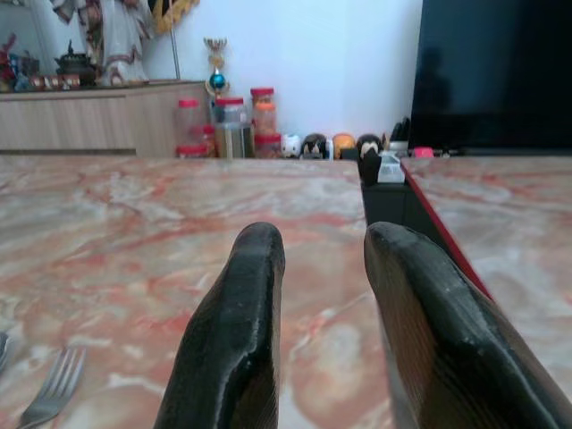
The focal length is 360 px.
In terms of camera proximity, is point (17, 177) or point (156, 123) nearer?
point (17, 177)

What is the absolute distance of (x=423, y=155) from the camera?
127.3 centimetres

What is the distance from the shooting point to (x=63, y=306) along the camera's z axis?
0.337 m

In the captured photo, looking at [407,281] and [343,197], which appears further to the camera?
[343,197]

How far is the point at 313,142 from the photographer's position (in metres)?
1.493

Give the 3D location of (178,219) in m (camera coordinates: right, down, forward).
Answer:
(-0.159, 0.011, 0.530)

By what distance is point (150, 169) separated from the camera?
824 mm

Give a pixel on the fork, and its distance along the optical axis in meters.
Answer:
(48, 390), 0.246 meters

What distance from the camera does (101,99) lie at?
103.9 centimetres

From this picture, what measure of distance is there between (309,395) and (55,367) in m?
0.186

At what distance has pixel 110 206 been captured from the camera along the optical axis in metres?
0.593

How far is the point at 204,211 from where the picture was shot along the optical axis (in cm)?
55.9

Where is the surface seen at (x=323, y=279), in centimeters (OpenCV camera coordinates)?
(3.6, 6.8, 36.9)

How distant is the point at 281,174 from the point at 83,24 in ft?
3.555

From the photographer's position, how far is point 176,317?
1.038 feet

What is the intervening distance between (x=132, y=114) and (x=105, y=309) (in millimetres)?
861

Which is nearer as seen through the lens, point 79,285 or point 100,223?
point 79,285

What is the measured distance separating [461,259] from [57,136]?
3.889ft
